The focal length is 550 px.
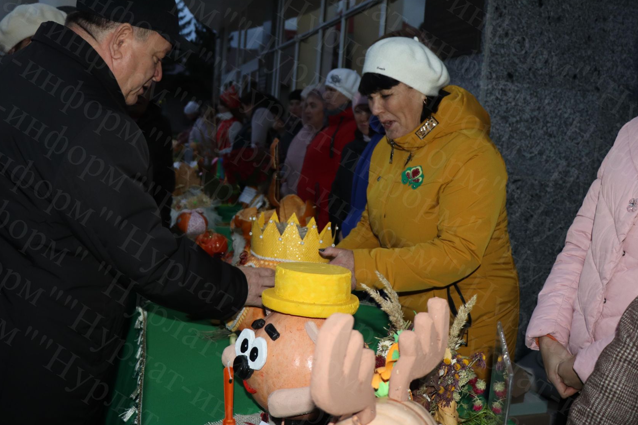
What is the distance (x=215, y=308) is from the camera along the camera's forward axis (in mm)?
1561

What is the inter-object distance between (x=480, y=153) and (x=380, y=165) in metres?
0.53

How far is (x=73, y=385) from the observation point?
1.52 meters

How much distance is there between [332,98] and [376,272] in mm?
3436

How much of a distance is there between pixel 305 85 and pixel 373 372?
9611 mm

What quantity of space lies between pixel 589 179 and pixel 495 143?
0.93 metres

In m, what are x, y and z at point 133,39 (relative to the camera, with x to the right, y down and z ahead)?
(-0.54, -0.51, 1.62)

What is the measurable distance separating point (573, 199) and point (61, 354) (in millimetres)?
3574

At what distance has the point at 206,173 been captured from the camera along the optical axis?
535cm

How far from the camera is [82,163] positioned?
53.2 inches

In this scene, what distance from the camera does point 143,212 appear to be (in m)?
1.44

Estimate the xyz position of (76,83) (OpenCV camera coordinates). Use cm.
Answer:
(-65, -34, 147)

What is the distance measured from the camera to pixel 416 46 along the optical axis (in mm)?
2146

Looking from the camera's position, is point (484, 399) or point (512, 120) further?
point (512, 120)

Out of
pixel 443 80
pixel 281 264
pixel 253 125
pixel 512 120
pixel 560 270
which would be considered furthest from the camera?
pixel 253 125

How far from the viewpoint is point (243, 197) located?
4.18 meters

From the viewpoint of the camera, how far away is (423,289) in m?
2.11

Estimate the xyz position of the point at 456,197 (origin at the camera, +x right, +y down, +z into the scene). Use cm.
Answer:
(50, -6, 202)

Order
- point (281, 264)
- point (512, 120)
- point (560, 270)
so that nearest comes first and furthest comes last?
point (281, 264) → point (560, 270) → point (512, 120)

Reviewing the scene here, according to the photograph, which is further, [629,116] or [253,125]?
[253,125]

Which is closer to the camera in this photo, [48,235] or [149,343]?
[48,235]

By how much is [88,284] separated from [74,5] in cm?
592

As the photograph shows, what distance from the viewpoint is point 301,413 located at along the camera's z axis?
0.98m
